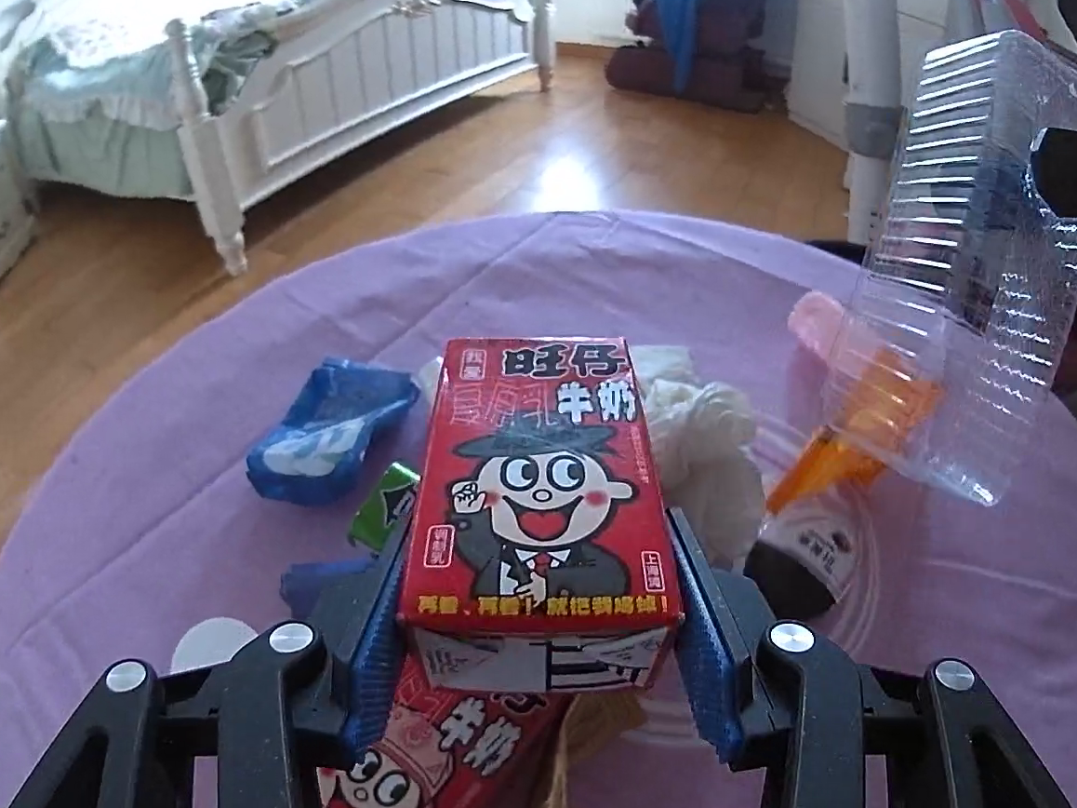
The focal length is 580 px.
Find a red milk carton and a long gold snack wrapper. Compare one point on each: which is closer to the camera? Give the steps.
Red milk carton: pixel (541, 578), depth ≈ 9.3 cm
Long gold snack wrapper: pixel (593, 721), depth ≈ 13.6 cm
Compare the depths: 9.3 < 13.6
Closer: red milk carton
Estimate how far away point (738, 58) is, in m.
2.21
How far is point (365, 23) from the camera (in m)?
1.43
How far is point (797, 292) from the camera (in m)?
0.30
